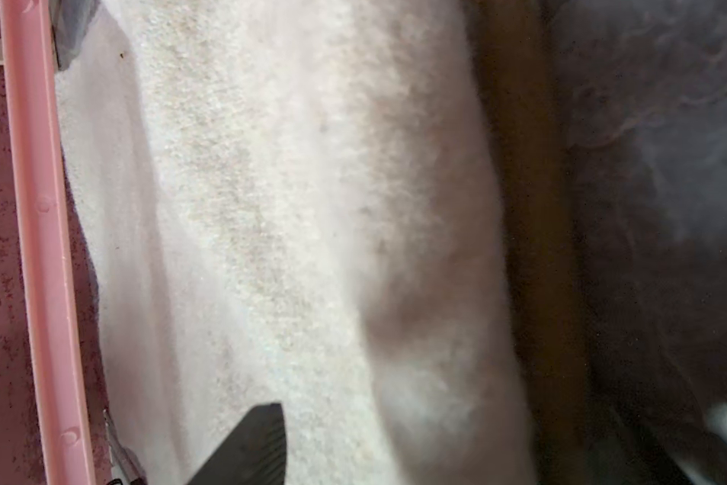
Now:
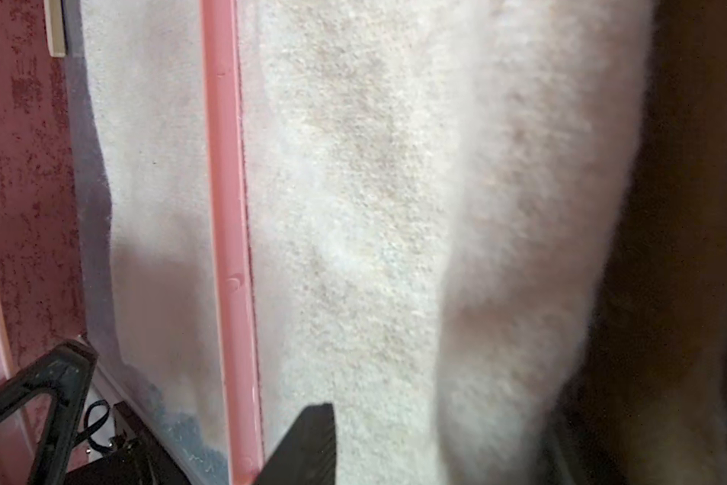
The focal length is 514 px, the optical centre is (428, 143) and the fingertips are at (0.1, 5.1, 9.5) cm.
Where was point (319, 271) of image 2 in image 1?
[229, 362]
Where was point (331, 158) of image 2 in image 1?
[212, 253]
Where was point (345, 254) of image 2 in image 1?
[241, 347]
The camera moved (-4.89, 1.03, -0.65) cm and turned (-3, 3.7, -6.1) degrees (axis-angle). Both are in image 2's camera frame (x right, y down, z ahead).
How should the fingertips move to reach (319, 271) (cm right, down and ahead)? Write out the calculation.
Match in image 1: (229, 362)
Lens distortion: small
Without the rotation = (229, 362) rotated by (3, -3.7, 6.1) degrees = (173, 313)
Parallax in x = 173 - 319 = -146 px
Pixels from centre = 173 - 428 = -255 px
Depth = (focal length · move right - pixels from centre · move ahead) / parallax = (514 · (-4.89) - (-255) · (-0.65)) / (-146) = (-2513.46 - 165.75) / (-146) = -2679.21 / (-146) = 18.4 cm
Right of the camera ≈ -3.9 cm
Down from the camera ≈ 4.3 cm
Offset = (right, down, depth) - fingertips = (-3.9, 4.3, 18.4) - (0.1, 5.1, 9.5) = (-4.0, -0.8, 8.9) cm
Between the fingers? no
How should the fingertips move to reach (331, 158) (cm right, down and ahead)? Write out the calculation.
Match in image 1: (212, 253)
Lens distortion: small
Without the rotation = (212, 253) rotated by (3, -3.7, 6.1) degrees = (165, 202)
Parallax in x = 165 - 331 = -166 px
Pixels from centre = 165 - 428 = -263 px
Depth = (focal length · move right - pixels from centre · move ahead) / parallax = (514 · (-4.89) - (-263) · (-0.65)) / (-166) = (-2513.46 - 170.95) / (-166) = -2684.41 / (-166) = 16.2 cm
Right of the camera = (x - centre x) · depth / focal length = (331 - 428) · 16.2 / 514 = -3.1 cm
Down from the camera = (y - centre y) · depth / focal length = (158 - 143) · 16.2 / 514 = 0.5 cm
Offset = (right, down, depth) - fingertips = (-3.1, 0.5, 16.2) - (0.1, 5.1, 9.5) = (-3.2, -4.6, 6.7) cm
Between the fingers? no
